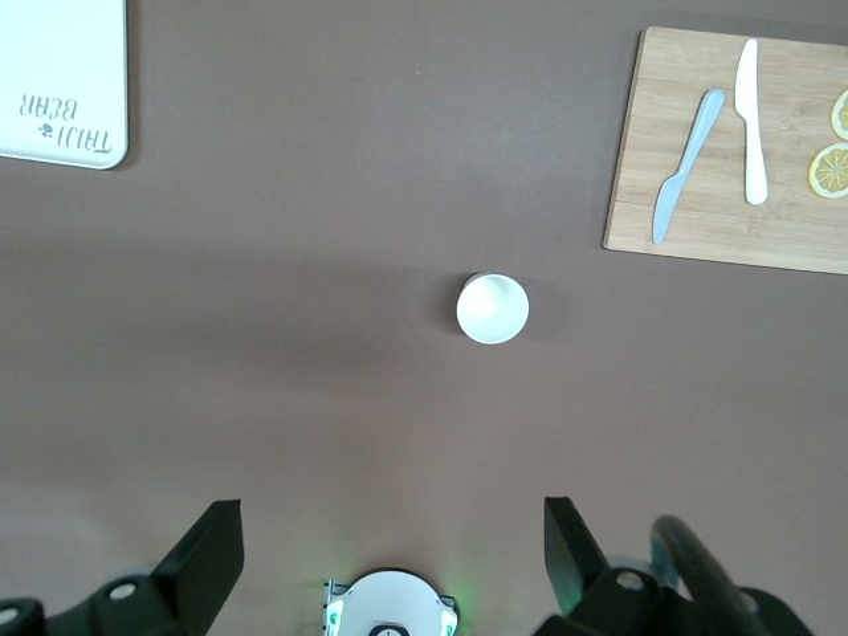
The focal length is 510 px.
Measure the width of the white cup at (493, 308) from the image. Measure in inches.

About 3.1 inches.

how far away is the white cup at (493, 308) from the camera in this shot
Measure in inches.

About 23.9 inches.

